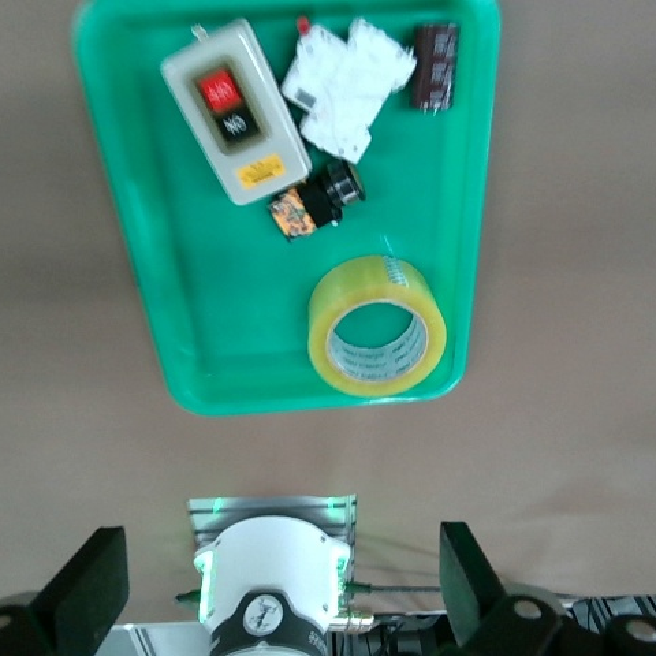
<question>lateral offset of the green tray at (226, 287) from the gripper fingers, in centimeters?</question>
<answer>It's 6.9 centimeters to the left.</answer>
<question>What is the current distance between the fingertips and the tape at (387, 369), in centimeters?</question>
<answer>Close to 29.9 centimeters.</answer>
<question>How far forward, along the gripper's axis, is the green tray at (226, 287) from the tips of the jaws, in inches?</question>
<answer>The green tray at (226, 287): 11.3 inches.</answer>
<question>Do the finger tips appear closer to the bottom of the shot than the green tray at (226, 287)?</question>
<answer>Yes.</answer>
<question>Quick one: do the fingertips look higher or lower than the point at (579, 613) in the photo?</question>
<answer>In the photo, the fingertips appear higher than the point at (579, 613).</answer>
